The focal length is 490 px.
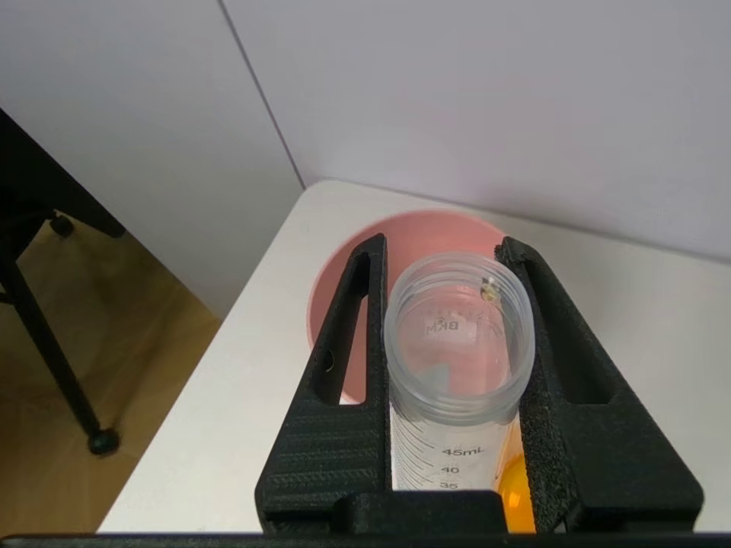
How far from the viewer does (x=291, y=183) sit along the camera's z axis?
1.720 ft

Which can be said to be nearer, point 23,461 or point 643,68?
point 643,68

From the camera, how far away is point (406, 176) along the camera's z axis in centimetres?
43.6

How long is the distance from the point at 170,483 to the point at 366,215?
0.883 feet

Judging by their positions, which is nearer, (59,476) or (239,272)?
(239,272)

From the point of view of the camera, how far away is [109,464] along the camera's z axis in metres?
1.271

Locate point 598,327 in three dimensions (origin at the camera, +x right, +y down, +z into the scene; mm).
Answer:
(175, 40, 356)

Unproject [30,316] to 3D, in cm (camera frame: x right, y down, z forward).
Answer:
(-65.4, 8.3, 101.1)

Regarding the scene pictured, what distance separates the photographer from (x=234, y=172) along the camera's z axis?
21.50 inches

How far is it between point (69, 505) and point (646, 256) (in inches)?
54.90

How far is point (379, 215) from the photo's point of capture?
1.502 feet

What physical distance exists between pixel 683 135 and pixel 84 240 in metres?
1.828

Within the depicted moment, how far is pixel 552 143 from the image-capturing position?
338 mm

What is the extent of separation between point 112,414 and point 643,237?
136.9cm

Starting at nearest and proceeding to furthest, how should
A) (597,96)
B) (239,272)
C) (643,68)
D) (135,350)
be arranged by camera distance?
(643,68) → (597,96) → (239,272) → (135,350)

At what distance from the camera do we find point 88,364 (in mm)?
1448

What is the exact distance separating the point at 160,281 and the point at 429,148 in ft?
4.426

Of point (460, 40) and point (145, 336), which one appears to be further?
point (145, 336)

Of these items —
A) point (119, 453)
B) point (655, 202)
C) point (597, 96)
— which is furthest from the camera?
point (119, 453)

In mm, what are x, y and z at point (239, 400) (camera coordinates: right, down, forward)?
(-97, 99, 392)

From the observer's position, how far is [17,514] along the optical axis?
125.4 cm

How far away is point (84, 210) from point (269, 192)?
0.609 metres

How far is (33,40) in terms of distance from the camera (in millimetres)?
474
